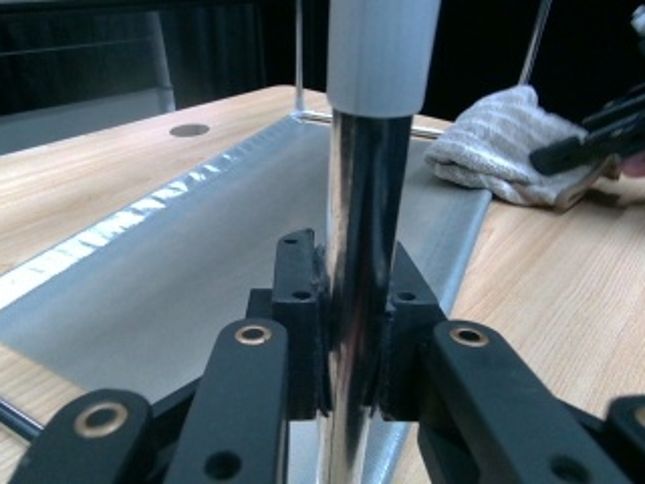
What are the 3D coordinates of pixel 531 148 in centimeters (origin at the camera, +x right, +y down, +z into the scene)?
(17.7, -8.0, 38.5)

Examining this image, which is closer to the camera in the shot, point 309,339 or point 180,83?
point 309,339

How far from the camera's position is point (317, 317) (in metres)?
0.08

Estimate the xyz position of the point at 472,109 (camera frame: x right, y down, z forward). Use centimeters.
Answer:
(13.9, -12.3, 41.6)

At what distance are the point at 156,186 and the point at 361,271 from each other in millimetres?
377

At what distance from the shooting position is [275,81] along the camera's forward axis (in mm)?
1499

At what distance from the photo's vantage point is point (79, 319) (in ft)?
0.83

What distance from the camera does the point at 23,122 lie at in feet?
4.63

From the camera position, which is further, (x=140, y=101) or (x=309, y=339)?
(x=140, y=101)

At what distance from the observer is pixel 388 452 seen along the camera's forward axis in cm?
18.9

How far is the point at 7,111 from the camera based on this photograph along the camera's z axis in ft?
4.97

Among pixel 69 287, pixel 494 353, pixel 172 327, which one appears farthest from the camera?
pixel 69 287

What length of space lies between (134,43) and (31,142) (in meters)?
0.57

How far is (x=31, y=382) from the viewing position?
21.4cm

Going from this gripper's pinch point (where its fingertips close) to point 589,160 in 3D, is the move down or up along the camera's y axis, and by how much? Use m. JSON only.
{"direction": "up", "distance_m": 0.072}

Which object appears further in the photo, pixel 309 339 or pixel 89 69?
pixel 89 69

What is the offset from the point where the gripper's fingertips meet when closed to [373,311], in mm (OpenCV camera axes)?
(7, 4, -37)

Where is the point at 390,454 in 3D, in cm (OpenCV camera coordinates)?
(2.9, 9.1, 18.9)

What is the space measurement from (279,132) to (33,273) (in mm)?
335

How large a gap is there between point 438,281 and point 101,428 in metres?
0.26

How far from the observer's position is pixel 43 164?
44.8 centimetres

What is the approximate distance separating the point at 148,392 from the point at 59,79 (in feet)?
6.07

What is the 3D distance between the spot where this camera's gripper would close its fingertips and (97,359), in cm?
17.8

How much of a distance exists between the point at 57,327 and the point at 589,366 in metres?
0.30

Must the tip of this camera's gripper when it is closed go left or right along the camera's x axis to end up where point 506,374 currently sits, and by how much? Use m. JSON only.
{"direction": "right", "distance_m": 0.025}

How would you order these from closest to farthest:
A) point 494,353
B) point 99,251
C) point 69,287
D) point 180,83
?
point 494,353 < point 69,287 < point 99,251 < point 180,83

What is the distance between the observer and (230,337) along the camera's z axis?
7.2cm
